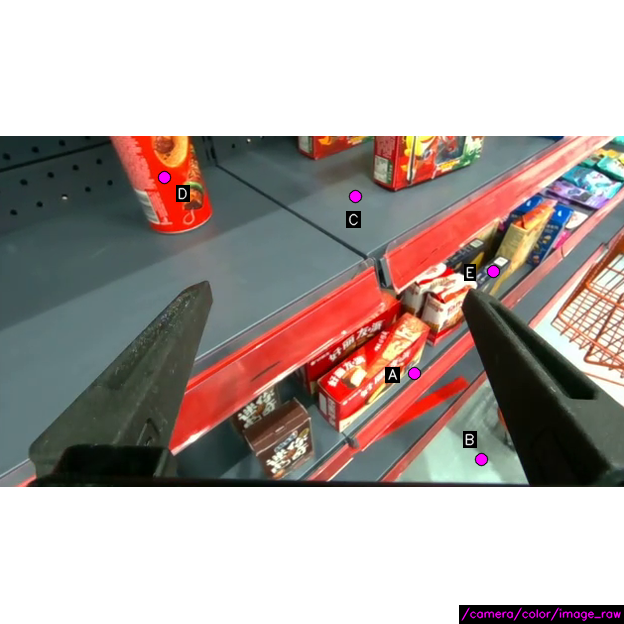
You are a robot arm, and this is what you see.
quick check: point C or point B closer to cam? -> point C
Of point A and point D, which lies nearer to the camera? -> point D
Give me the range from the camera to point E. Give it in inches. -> 28.7 inches
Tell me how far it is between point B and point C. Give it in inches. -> 39.1 inches
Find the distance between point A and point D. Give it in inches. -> 22.3 inches
